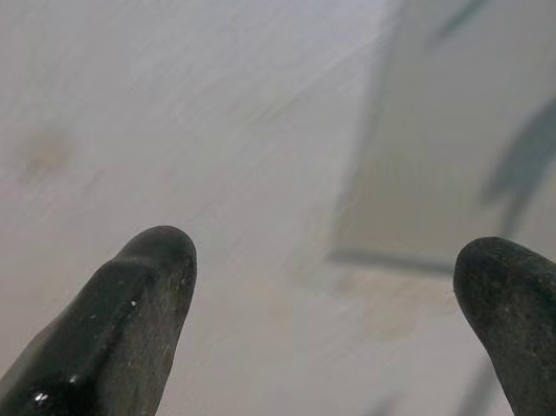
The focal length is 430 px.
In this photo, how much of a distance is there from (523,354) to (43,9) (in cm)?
20.3

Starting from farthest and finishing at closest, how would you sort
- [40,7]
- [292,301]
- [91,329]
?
[292,301] > [40,7] > [91,329]

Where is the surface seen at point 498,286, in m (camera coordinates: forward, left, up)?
(0.083, -0.045, -0.016)

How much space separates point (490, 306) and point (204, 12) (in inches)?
6.20

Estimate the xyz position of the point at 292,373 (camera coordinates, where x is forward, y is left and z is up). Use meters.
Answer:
(0.256, -0.009, -0.100)

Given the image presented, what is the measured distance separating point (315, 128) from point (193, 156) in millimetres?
59

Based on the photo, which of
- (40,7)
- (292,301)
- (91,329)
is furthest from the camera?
(292,301)

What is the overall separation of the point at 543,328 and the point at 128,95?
0.589 ft

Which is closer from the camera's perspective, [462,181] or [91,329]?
[91,329]

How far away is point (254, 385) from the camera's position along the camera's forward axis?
0.845 ft

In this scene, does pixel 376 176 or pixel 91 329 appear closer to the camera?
pixel 91 329

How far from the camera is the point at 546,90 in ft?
0.635

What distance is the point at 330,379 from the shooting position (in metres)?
0.259

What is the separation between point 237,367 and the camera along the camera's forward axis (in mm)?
252

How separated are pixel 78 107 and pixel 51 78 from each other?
1.5 cm

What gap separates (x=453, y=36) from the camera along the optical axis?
18.4 cm

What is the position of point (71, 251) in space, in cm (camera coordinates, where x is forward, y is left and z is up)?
(22.0, 10.4, -2.2)

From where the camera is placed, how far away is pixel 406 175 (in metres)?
0.209

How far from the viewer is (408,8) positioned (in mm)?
181

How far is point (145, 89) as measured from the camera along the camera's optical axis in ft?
0.626

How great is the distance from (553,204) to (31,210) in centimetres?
26.4

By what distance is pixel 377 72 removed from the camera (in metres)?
0.190

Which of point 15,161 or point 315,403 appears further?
point 315,403
